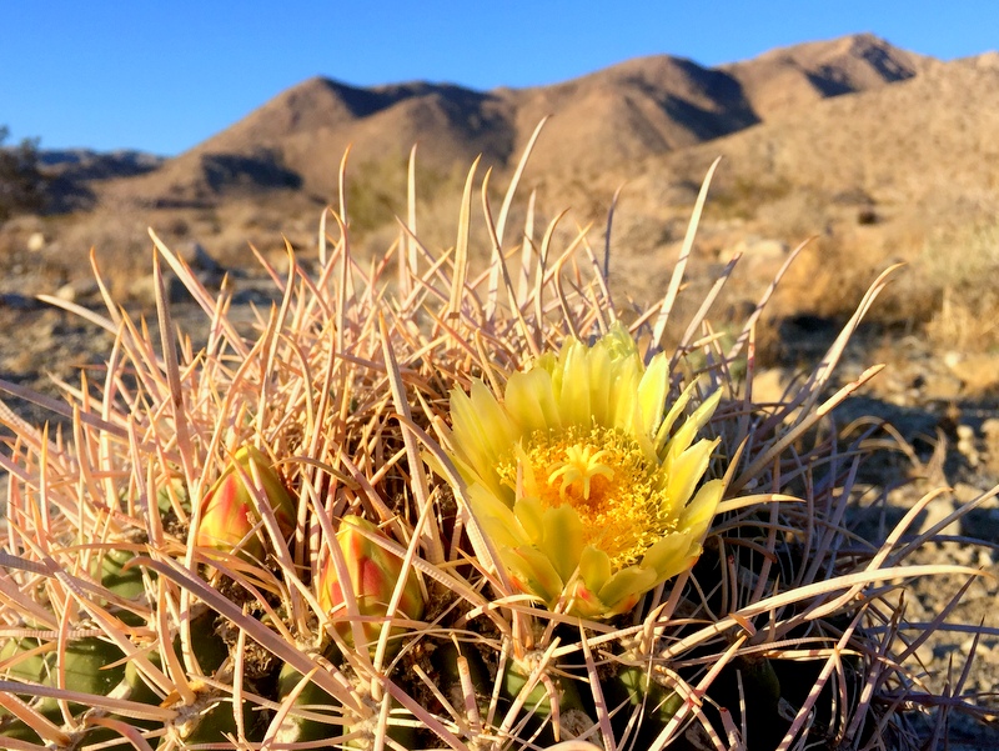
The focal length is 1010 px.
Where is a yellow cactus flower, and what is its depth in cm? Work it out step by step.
Pixel: (588, 474)
Edges: (533, 364), (646, 591)
Span in the image = √((646 - 533)² + (591 - 364)²) = 254 px
Physical span ≈ 4.8 cm
Distance = focal length × physical span / span in the image = 1010 × 4.8 / 254 = 19.1 cm
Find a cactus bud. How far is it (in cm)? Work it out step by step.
Pixel: (366, 582)
Edges: (349, 516), (374, 649)
Span in the image = √((374 - 349)² + (649 - 516)²) = 135 px
Physical span ≈ 2.5 cm
Distance = focal length × physical span / span in the image = 1010 × 2.5 / 135 = 18.7 cm
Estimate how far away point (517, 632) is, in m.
0.185
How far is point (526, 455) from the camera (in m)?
0.197
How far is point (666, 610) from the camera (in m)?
0.193
